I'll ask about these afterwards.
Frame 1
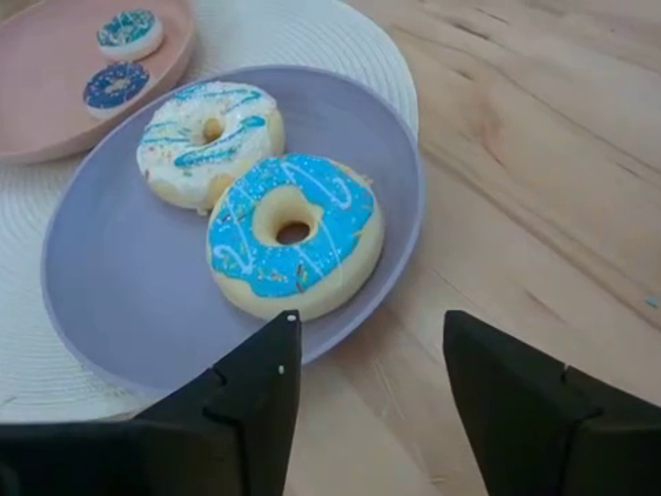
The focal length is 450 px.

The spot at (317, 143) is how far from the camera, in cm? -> around 25.5cm
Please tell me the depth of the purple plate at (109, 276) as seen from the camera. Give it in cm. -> around 23.4cm
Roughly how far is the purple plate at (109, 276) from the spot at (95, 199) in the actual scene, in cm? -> around 5.2cm
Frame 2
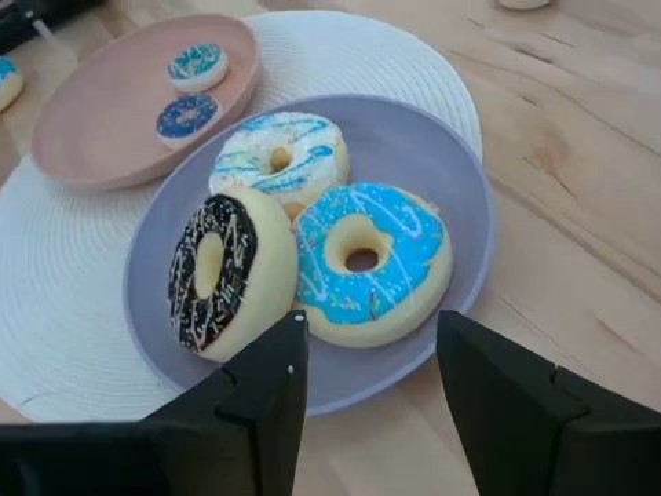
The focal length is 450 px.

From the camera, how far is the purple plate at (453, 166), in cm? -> around 23.5cm
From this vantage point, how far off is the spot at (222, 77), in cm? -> around 35.3cm
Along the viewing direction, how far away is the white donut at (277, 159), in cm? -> around 26.6cm
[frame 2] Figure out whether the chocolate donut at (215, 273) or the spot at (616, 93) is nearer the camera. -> the chocolate donut at (215, 273)
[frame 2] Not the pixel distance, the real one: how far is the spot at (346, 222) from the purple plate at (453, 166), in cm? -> around 6.8cm
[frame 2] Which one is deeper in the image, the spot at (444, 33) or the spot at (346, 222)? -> the spot at (444, 33)
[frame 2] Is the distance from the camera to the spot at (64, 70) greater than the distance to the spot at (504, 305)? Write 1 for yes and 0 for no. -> 1
